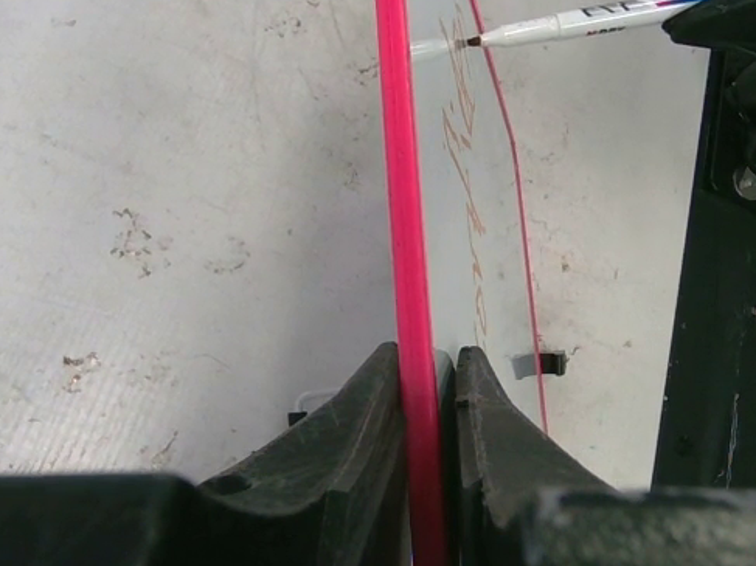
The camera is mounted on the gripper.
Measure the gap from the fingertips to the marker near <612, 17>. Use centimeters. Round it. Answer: About 16 centimeters straight-line.
